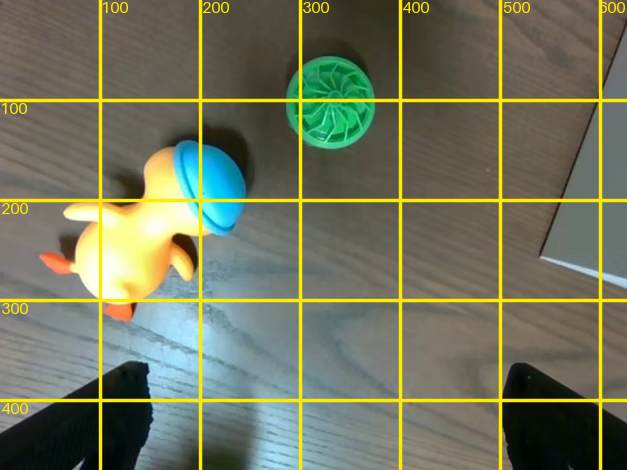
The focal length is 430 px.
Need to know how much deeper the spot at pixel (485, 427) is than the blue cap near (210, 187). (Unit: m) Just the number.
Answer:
0.092
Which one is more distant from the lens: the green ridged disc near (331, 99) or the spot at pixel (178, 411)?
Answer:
spot at pixel (178, 411)
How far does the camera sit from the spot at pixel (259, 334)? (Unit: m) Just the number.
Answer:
0.278
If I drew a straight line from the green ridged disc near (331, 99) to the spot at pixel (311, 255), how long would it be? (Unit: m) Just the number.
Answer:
0.098
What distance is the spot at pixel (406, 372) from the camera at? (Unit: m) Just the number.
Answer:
0.296
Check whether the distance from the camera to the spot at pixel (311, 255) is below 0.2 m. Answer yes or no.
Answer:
no
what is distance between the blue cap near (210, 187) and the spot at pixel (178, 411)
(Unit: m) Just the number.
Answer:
0.157
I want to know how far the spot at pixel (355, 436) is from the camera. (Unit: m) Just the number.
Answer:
0.297
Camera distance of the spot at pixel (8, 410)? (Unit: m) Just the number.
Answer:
0.264
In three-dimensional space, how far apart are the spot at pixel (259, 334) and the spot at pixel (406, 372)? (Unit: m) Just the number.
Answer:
0.107
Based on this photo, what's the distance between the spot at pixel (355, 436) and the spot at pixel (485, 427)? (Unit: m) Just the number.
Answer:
0.098
